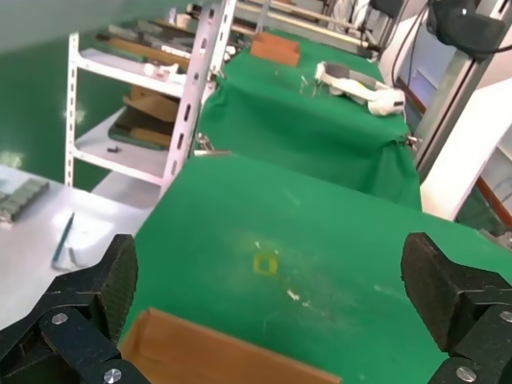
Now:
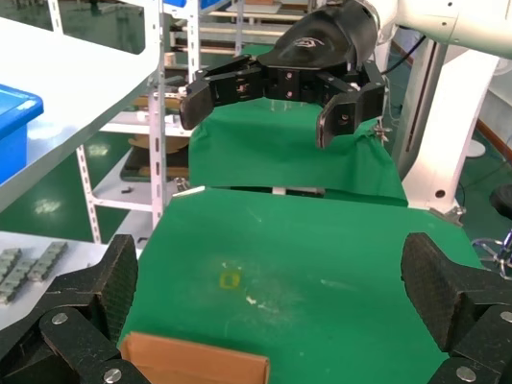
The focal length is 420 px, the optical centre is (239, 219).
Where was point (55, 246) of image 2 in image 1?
[33, 183]
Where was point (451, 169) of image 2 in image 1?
[456, 198]
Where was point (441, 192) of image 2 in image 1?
hidden
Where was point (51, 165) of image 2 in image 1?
[101, 20]
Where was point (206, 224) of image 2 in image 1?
[234, 192]
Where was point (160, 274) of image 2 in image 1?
[179, 239]
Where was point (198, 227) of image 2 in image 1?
[225, 193]
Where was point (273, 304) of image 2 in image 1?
[320, 305]
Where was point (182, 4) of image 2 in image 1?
out of view
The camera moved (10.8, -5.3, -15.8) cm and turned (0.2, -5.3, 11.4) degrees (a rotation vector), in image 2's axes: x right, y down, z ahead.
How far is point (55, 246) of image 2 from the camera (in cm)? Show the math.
Same point in image 1: (33, 183)
Lens distortion: small
With the camera's turn undone = (33, 183) rotated by (-0.2, 5.3, -11.4) degrees = (76, 222)
Parallax in y = 222 − 246 = -24 px
Pixels from centre = 222 − 219 = 3 px
Depth = (focal length × move down − pixels from centre × move ahead) ÷ parallax = (420 × (-5.3) − 3 × (-15.8)) ÷ (-24) = (-2226 − (-47.4)) ÷ (-24) = -2178.6 ÷ (-24) = 90.8 cm
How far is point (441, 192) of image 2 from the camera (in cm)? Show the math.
Same point in image 1: hidden, so can't triangulate
Depth by eye ≈ 192.0 cm
